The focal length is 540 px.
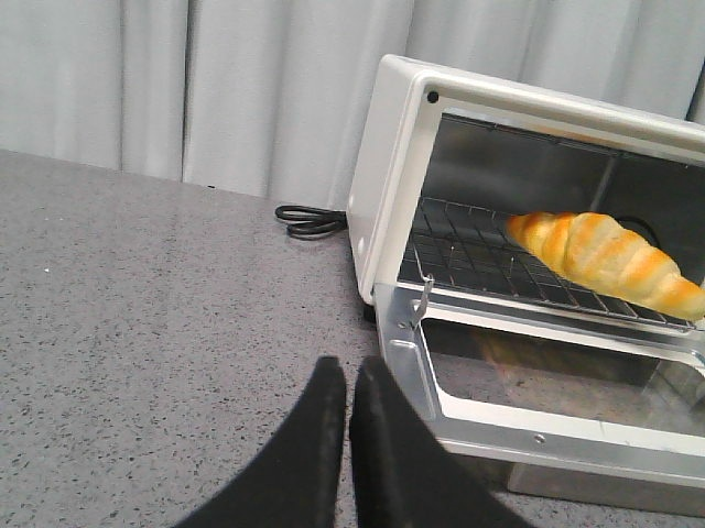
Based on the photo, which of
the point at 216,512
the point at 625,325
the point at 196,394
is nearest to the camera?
the point at 216,512

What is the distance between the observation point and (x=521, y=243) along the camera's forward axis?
45.8 cm

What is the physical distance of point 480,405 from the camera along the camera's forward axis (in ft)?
1.05

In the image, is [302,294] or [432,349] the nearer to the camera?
[432,349]

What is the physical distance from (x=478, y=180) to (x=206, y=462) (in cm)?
43.7

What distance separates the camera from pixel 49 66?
0.63m

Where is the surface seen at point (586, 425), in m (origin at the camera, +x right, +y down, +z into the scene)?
(0.136, 0.107, 0.320)

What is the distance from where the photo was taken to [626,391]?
0.44m

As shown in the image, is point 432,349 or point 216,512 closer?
point 216,512

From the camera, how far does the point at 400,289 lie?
424mm

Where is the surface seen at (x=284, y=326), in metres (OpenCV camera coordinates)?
(-0.053, 0.065, 0.422)

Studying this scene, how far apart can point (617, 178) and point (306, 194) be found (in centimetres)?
36.8

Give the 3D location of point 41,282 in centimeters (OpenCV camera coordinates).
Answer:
(-23.2, 3.0, 40.8)

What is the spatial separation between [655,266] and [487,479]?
206 mm

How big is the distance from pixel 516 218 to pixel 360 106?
10.55 inches

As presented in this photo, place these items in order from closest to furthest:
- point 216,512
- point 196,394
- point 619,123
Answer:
point 216,512, point 196,394, point 619,123

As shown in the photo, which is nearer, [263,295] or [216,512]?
[216,512]

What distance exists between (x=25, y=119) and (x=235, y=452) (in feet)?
1.78

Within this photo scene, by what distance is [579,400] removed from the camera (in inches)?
16.19

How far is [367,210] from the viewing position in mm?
457

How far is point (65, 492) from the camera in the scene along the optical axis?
0.826 ft

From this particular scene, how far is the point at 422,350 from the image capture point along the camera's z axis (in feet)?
1.17

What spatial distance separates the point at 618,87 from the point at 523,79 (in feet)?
0.38
